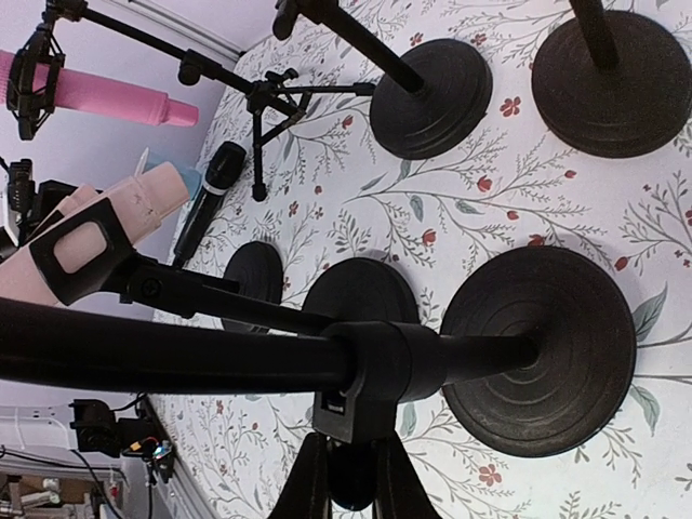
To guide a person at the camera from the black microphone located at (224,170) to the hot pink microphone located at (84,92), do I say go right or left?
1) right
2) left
2
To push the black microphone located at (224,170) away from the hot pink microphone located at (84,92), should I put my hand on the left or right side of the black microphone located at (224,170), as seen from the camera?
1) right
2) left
2
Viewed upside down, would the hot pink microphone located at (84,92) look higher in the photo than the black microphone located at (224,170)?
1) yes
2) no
2
